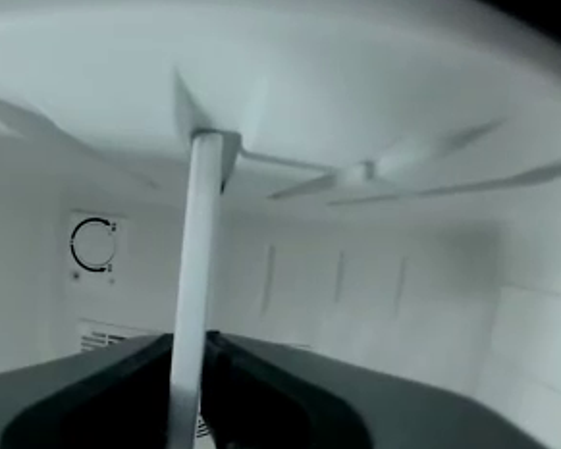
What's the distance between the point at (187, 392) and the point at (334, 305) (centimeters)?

18.4 cm

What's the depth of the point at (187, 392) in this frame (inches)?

3.3 in

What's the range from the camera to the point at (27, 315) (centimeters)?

18.9 cm

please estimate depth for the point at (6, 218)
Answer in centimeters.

17.9 cm

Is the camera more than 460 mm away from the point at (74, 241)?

No

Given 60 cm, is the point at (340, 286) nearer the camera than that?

Yes

